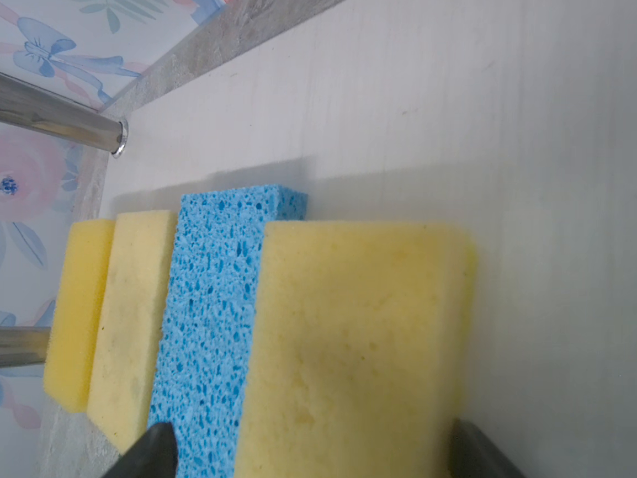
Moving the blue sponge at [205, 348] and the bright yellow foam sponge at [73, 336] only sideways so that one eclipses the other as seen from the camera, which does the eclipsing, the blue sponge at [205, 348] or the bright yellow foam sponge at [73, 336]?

the blue sponge

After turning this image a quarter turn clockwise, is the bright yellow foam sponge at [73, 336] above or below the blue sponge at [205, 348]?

above

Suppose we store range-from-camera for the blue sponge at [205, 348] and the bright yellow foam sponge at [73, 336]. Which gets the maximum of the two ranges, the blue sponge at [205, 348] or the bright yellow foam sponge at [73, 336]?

the bright yellow foam sponge

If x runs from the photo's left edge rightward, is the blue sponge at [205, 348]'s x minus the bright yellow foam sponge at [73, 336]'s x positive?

yes

